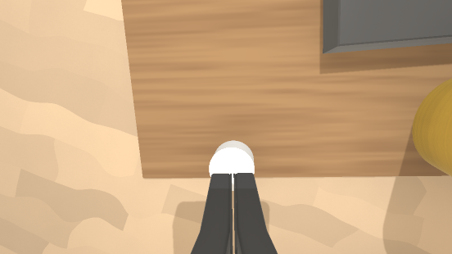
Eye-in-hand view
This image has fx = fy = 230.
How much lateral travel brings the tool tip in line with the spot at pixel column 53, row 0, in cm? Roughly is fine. I need to move sideways to line up with the spot at pixel column 53, row 0, and the move is 9 centimeters to the left.
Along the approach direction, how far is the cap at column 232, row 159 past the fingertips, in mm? The forward offset of the cap at column 232, row 159 from the gripper's fingertips along the approach axis is 21 millimeters.
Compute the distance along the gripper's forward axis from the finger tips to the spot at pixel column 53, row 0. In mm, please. Projected onto the approach axis, the distance from the fingertips to the spot at pixel column 53, row 0 comes to 75 millimeters.
